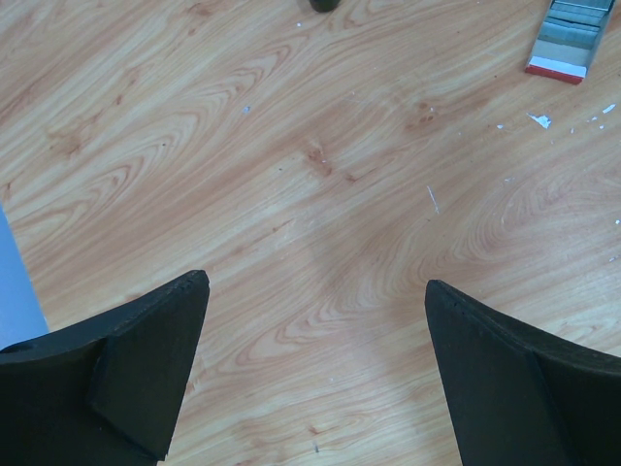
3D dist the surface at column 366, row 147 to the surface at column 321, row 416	22 cm
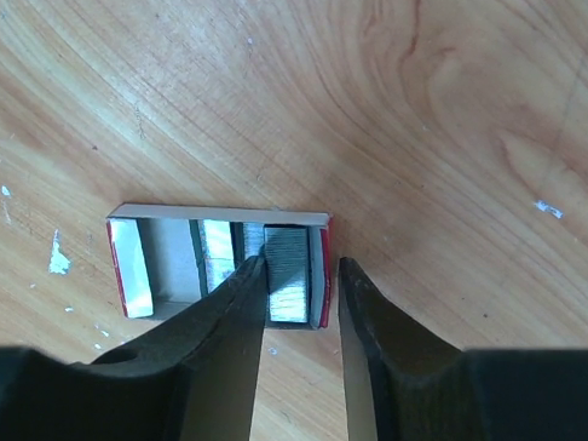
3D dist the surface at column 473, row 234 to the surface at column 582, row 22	6 cm
